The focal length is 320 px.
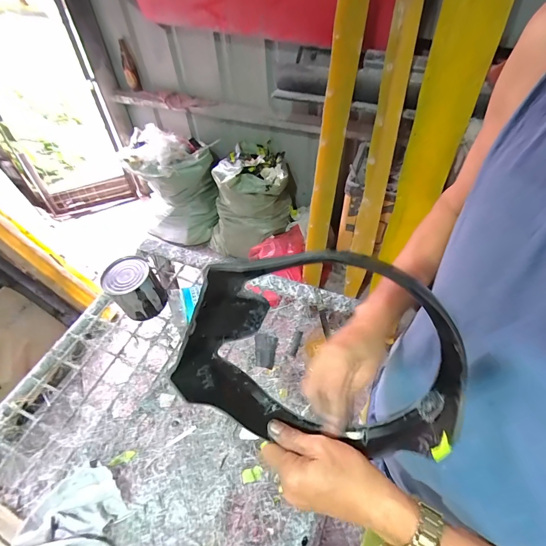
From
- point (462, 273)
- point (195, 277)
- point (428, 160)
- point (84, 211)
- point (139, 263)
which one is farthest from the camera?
point (84, 211)

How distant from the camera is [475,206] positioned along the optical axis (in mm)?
274

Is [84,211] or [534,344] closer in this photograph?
[534,344]

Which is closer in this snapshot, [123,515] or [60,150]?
[123,515]

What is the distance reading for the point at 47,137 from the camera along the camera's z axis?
2.13 meters

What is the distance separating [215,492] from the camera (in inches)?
19.84

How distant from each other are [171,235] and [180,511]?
1.63m

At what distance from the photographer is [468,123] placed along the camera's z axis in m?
0.97

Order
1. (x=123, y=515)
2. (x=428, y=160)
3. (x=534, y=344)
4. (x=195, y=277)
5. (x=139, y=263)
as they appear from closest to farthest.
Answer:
(x=534, y=344) < (x=123, y=515) < (x=139, y=263) < (x=195, y=277) < (x=428, y=160)

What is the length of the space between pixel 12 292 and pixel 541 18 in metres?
1.66

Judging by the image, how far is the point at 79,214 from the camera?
7.063 ft

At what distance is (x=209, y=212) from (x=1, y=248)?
3.155 ft

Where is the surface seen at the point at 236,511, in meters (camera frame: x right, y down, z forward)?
(-0.056, 0.367, 0.489)

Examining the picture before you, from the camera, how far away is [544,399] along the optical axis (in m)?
0.21

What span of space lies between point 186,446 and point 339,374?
1.179 feet

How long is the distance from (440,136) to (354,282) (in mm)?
690

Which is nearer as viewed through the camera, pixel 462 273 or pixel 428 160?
pixel 462 273

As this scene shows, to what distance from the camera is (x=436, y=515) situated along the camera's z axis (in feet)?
0.86

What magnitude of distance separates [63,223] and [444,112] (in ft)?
7.35

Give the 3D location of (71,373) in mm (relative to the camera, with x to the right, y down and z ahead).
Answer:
(-409, 204, 645)

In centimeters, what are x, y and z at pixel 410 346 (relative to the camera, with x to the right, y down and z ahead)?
(15.5, 8.3, 35.7)

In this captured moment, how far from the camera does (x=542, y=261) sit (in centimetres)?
21.2

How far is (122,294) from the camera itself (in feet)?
2.05
